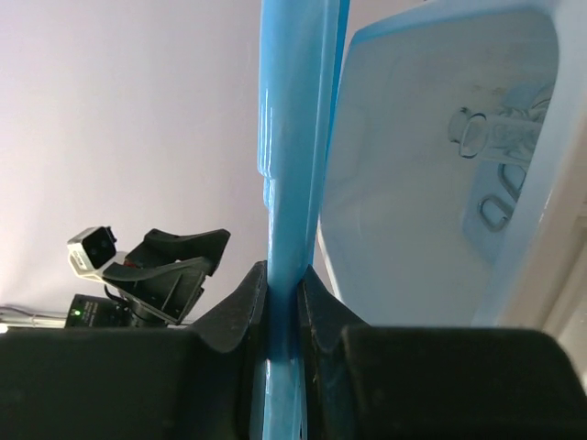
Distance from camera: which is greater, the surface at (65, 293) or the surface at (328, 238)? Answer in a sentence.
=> The surface at (65, 293), it's more distant.
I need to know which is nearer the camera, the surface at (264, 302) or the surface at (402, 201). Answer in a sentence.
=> It's the surface at (264, 302).
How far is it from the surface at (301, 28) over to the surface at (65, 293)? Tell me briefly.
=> Straight line: 104.4 cm.
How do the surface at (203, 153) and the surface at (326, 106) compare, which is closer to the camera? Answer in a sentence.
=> That's the surface at (326, 106).
